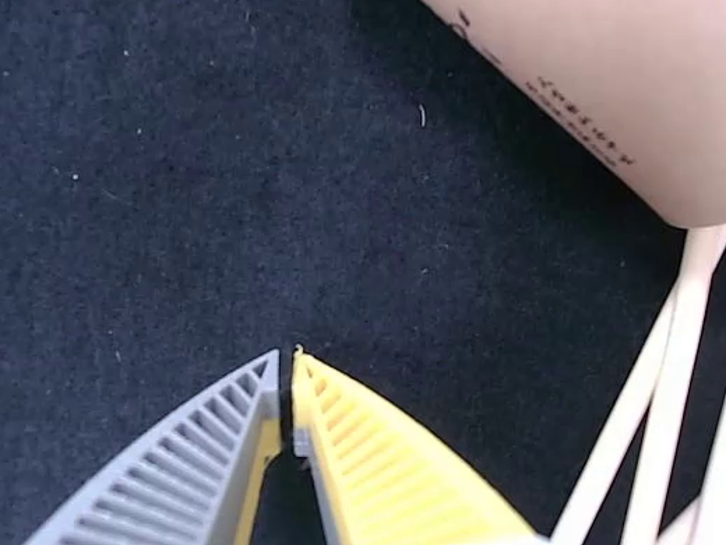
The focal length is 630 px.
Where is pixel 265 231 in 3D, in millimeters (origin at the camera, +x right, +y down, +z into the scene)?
(-25, -11, 160)

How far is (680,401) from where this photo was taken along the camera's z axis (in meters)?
0.148

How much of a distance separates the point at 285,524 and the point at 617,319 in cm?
9.4

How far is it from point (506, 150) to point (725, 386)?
0.076 meters

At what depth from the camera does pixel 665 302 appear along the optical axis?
0.514ft

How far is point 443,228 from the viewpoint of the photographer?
0.160 meters

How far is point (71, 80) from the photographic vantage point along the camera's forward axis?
0.543ft

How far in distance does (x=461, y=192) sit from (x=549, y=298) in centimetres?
3.4

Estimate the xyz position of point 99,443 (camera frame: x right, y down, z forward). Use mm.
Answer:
(-64, 42, 151)

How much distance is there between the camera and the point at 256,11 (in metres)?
0.169

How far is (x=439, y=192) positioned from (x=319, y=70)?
0.149ft

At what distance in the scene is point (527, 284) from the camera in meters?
0.157

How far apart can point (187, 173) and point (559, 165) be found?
0.311ft

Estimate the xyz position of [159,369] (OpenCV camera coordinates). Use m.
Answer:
(-0.050, 0.024, 0.154)

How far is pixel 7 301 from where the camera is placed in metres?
0.156

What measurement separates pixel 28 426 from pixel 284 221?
81 millimetres

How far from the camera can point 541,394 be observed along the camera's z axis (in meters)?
0.153

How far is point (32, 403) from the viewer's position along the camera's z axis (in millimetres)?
153
